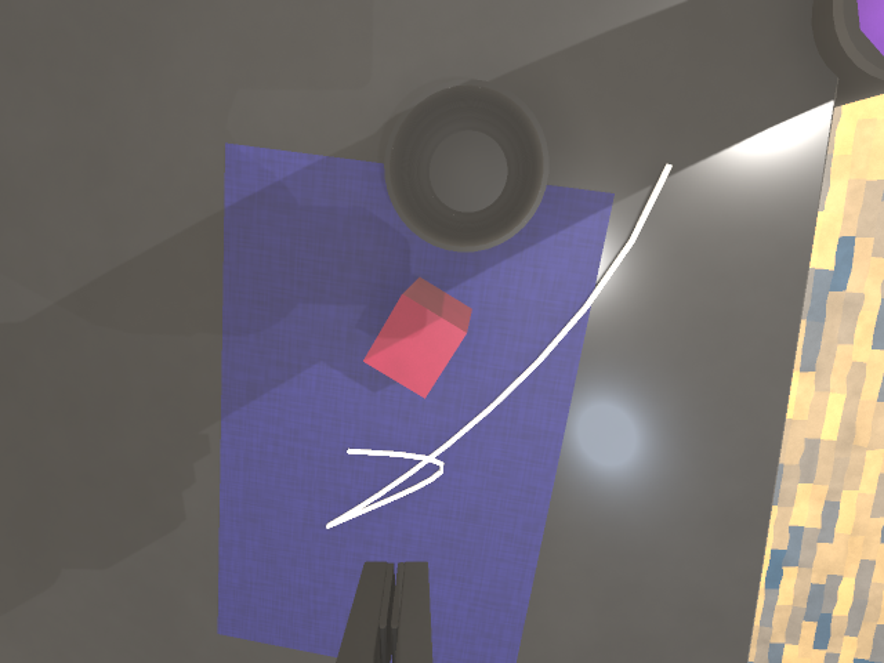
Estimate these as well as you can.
fingertip-to-spot at (600, 604) lateral offset: 13.2 centimetres right.
fingertips to the block: 17.8 centimetres.
fingertip advance needed to reach the spot at (600, 604): 22.9 centimetres.
sensor-to-spot at (596, 213) distance: 31.6 centimetres.
sideways move to the spot at (221, 597): 17.3 centimetres left.
the spot at (596, 213) vertical alignment error from the tool axis, hand camera: 7.3 centimetres up.
end effector to the spot at (221, 597) axial: 26.1 centimetres.
